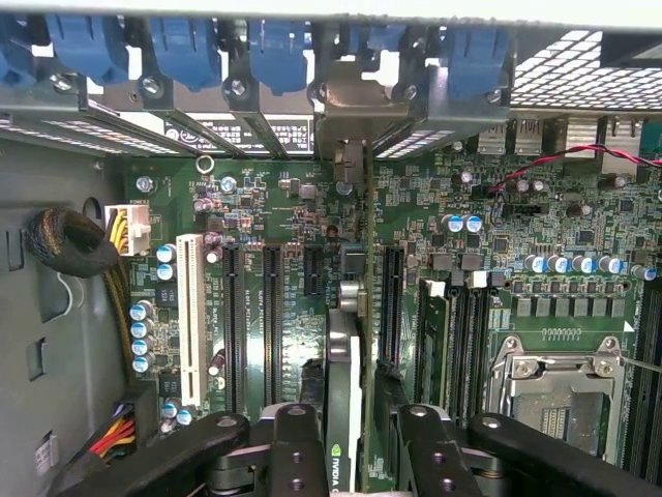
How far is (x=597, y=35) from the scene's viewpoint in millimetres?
97

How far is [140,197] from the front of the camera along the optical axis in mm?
204

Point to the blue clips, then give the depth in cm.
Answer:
[273, 47], 8.2 cm

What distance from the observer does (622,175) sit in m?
0.20

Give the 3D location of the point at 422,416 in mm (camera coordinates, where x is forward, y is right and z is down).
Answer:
(104, 24, 42)

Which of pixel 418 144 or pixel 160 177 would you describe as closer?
pixel 418 144

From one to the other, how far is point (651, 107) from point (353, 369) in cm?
16.3

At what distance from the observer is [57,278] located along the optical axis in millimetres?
160

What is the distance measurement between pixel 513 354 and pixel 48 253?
0.723ft

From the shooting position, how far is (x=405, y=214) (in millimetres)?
210

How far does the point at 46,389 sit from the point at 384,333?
15.2 centimetres

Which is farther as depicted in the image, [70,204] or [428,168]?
[428,168]

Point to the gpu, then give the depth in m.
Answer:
(344, 399), 0.137 m

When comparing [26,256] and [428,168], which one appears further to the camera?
[428,168]

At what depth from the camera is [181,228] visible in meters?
0.21

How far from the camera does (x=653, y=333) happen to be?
8.74 inches

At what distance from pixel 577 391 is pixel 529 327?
46mm

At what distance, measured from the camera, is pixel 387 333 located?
0.704ft

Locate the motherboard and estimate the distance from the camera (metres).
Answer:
(537, 206), 0.203 metres

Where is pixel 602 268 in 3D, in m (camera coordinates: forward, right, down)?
(0.215, 0.145, 0.008)
